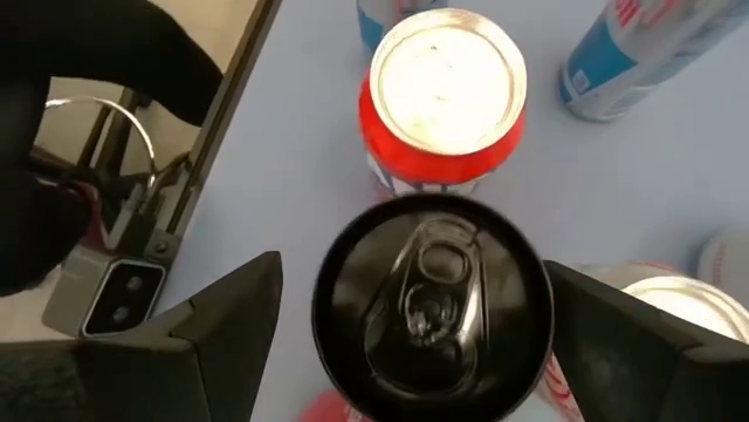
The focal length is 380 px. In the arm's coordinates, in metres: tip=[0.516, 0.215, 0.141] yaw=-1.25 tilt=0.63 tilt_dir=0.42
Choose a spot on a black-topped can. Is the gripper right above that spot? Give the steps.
Black-topped can: pixel (433, 307)
Where the gripper would land: (416, 277)
Error right in the picture ≈ 0.003 m
Error up in the picture ≈ -0.009 m
Picture right, in the arm's axes = (cos(yaw), sin(yaw)) = (cos(-1.25), sin(-1.25)) = (0.315, -0.949)
Picture up, in the arm's axes = (-sin(yaw), cos(yaw)) = (0.949, 0.315)
Move = error right × picture right + error up × picture up = 0.003 × (0.315, -0.949) + (-0.009) × (0.949, 0.315) = (-0.008, -0.006) m
Target = tip + move = (0.516, 0.215) + (-0.008, -0.006) = (0.508, 0.209) m
Length of the move = √((-0.008)² + (-0.006)²) = 0.010 m
Lined up (within 0.02 m)? 0.010 < 0.02, so yes
